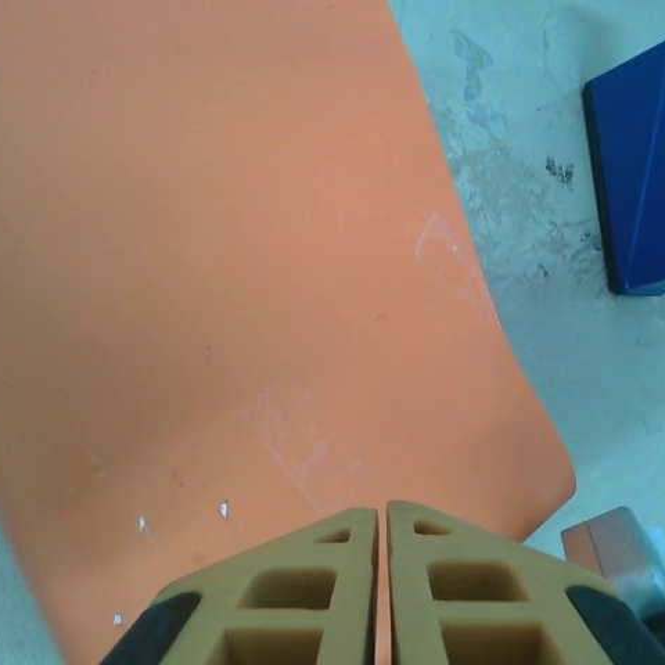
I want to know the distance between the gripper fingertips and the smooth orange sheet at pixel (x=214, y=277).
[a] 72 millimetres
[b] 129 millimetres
b

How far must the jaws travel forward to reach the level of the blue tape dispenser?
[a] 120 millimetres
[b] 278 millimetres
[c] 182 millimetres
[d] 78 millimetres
b

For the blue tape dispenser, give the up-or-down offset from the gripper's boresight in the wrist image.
16 millimetres up.

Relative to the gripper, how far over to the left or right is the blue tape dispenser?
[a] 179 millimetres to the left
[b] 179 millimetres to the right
b

